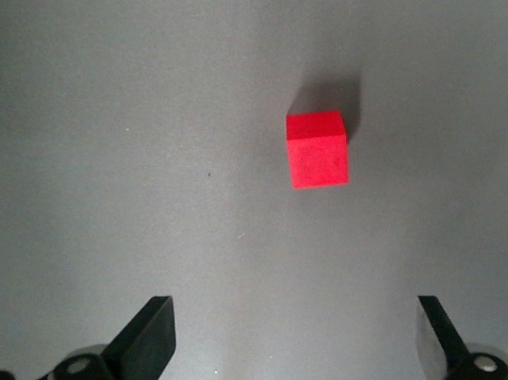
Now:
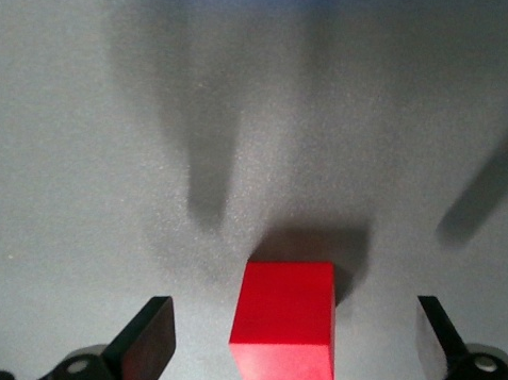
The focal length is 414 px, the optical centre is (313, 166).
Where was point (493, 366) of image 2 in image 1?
on the gripper
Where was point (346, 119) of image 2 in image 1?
[342, 2]
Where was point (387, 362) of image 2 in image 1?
[375, 211]
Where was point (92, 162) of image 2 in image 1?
[196, 43]
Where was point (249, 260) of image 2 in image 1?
[287, 114]
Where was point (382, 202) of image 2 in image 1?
[364, 59]
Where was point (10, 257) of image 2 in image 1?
[121, 133]
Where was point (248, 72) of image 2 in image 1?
out of view
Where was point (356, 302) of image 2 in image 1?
[352, 149]
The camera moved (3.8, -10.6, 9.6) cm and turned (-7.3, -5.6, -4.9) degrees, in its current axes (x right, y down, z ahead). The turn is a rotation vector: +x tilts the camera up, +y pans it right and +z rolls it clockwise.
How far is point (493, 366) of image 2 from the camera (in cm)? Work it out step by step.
Match in image 1: it moves with the camera, so can't triangulate
Estimated depth: about 10.1 cm
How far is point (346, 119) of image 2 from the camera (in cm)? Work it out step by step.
Match in image 1: (342, 2)
Lens distortion: small
With the camera's turn undone = (342, 2) rotated by (7.3, 5.6, 4.9) degrees = (404, -60)
Shift in y = -60 - 119 = -179 px
Pixels from centre = -60 - 166 = -226 px
Depth = (focal length * move down - pixels from centre * move ahead) / shift = (414 * (-10.6) - (-226) * 9.6) / (-179) = (-4388.4 - (-2169.6)) / (-179) = -2218.8 / (-179) = 12.4 cm
